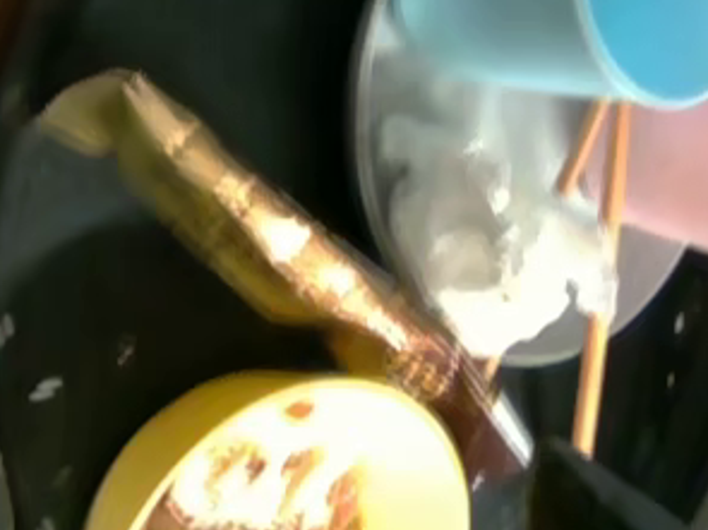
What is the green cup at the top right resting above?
The cup at the top right is blue, not green, and it is over a pale round plate or dish.
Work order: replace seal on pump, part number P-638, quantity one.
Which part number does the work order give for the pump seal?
The work order gives part number P-638.
how far away is the bowl at pixel <284, 497> from the camera in this shot
In inches, please.
9.8
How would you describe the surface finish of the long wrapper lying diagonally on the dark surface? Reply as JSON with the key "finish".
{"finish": "shiny"}
How far into the scene is the spot at pixel <308, 334>, counting from the camera, in inches?
10.3
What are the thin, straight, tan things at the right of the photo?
They look like wooden sticks, possibly chopsticks.
Can you tell if the wrapper at pixel <272, 243> is more than 5.5 in away from the camera? Write 1 for yes and 0 for no.
1
Let me know whether the spot at pixel <697, 22> is farther from the camera than 12 in. Write 1 for yes and 0 for no.
0
